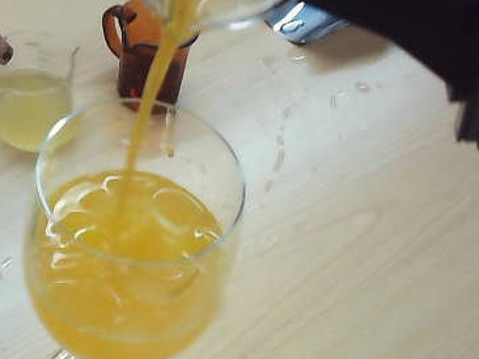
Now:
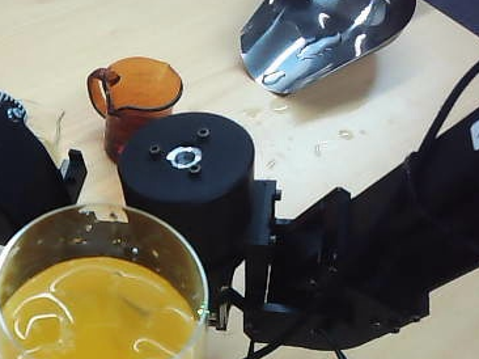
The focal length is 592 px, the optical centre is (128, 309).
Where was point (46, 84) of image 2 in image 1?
[59, 21]
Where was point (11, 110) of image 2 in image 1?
moved
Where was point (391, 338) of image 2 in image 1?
[397, 291]
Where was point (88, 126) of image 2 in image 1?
[101, 66]
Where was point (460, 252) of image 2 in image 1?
moved
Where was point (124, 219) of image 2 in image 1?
moved
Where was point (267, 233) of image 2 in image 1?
moved
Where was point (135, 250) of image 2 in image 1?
moved
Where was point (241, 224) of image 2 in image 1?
moved
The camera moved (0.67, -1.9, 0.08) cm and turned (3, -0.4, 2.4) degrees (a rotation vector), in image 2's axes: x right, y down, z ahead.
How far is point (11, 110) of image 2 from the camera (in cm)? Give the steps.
Same point in image 1: it moved, so can't triangulate
Depth ≈ 29.8 cm
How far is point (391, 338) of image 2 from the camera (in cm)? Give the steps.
Same point in image 1: (397, 291)
Lens distortion: small
Corrected for the turn = (397, 291) rotated by (-3, 0.4, -2.4) degrees = (401, 311)
Shift in y = 311 − 338 = -27 px
Pixels from centre = 311 − 309 = 2 px
Depth = (focal length × move down − pixels from centre × move ahead) / shift = (592 × (-1.9) − 2 × 0.08) / (-27) = (-1124.8 − 0.16) / (-27) = -1124.96 / (-27) = 41.7 cm
